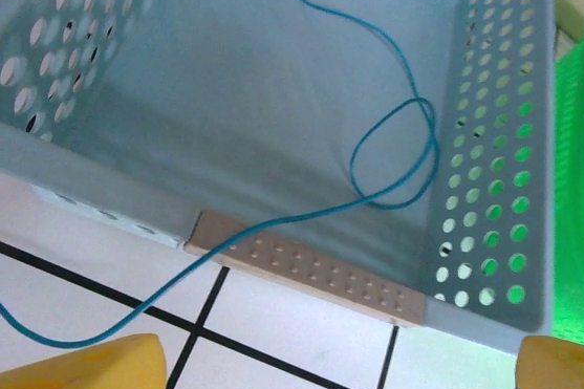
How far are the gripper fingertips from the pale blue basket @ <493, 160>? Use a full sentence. Measured from the fingertips, the pale blue basket @ <493, 160> is 6.9 inches away.
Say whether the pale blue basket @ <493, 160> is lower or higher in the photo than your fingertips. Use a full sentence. The pale blue basket @ <493, 160> is higher in the photo.
